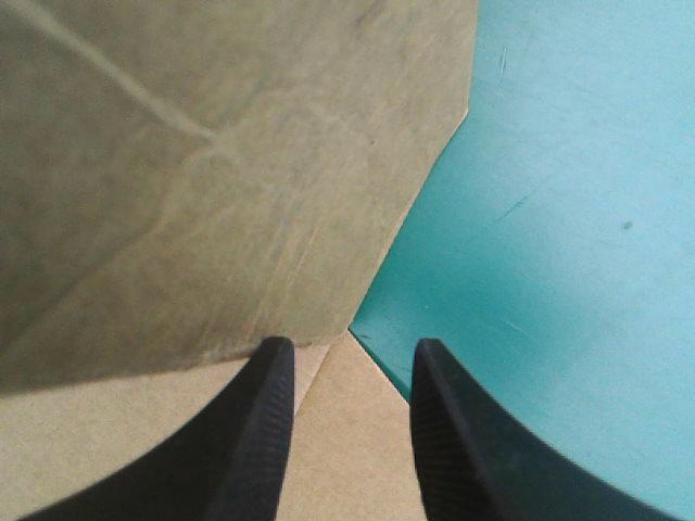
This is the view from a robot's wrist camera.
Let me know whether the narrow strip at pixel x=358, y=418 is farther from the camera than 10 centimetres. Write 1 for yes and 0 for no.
1

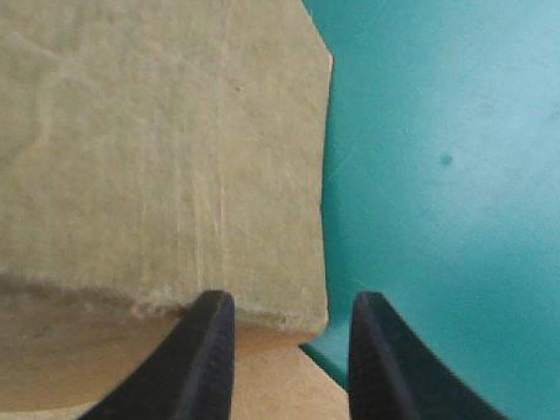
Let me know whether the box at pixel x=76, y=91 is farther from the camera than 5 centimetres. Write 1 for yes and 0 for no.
1

